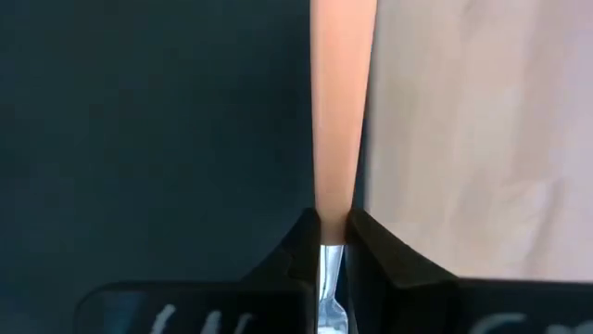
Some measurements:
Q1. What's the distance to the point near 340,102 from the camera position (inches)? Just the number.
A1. 3

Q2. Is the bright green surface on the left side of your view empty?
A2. That surface is very dark, not bright green.

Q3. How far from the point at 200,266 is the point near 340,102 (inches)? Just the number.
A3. 6

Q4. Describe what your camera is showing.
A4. Black gripper fingers are closed around a utensil with a peach-orange handle and a shiny silver end, with a dark surface on the left and a pale beige surface on the right.

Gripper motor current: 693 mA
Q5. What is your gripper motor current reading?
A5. 693 mA

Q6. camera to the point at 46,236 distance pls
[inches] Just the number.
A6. 7

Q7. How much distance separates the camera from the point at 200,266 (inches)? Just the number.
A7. 8

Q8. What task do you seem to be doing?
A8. Holding or moving a utensil

